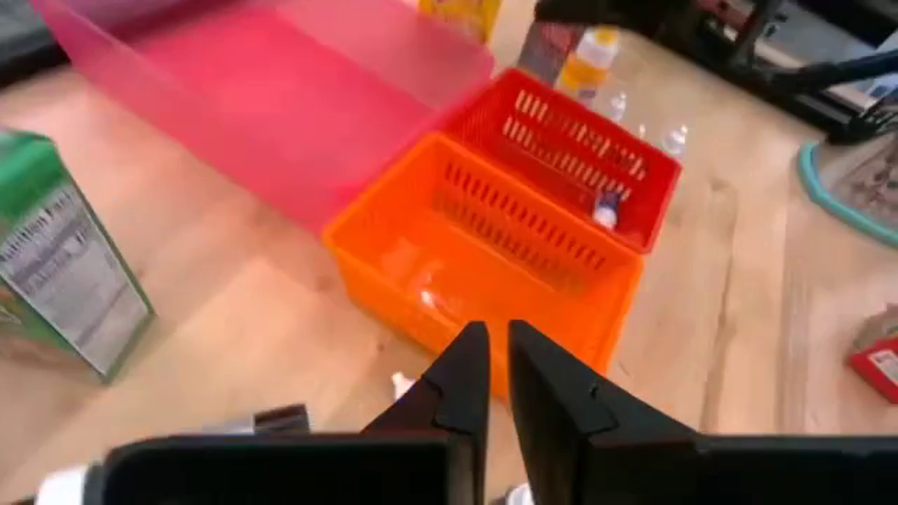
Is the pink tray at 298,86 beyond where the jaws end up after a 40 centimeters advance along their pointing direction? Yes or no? no
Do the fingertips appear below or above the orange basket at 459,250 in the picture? below
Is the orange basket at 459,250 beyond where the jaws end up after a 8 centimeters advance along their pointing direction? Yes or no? yes
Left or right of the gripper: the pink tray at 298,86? left
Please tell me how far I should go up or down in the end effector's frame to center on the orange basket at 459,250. 4.4 centimeters down
